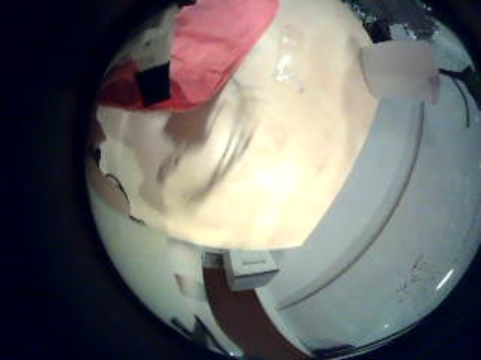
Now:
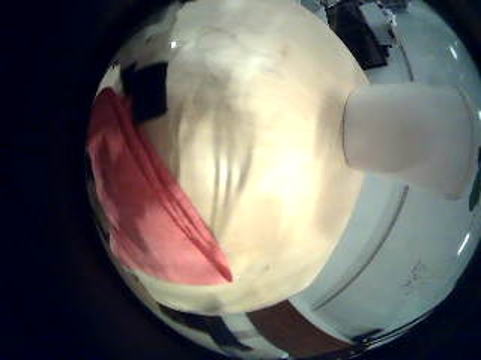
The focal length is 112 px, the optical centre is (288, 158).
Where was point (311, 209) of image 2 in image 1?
[341, 73]
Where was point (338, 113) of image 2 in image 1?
[357, 46]
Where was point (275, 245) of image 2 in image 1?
[316, 71]
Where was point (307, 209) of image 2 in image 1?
[338, 69]
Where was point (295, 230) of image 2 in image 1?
[330, 75]
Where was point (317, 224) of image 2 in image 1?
[343, 95]
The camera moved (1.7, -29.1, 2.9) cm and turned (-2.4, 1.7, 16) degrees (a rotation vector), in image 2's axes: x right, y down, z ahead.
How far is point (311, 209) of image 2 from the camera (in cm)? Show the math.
In image 1: (341, 73)
Lens distortion: too large to triangulate
Depth by eye ≈ 15.8 cm
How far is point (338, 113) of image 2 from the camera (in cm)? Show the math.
In image 1: (357, 46)
Lens distortion: too large to triangulate
Depth by eye ≈ 15.2 cm
